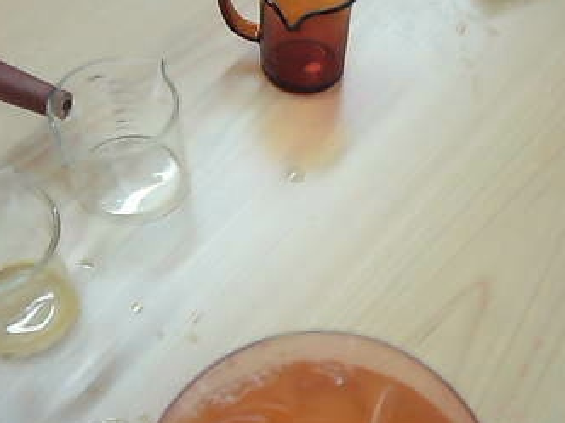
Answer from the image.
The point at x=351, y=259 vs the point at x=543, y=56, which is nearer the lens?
the point at x=351, y=259
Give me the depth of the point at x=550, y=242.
39.9cm
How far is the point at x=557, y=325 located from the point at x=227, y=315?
16.2cm
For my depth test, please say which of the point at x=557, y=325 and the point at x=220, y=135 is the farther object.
the point at x=220, y=135
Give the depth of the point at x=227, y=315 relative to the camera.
37.0cm
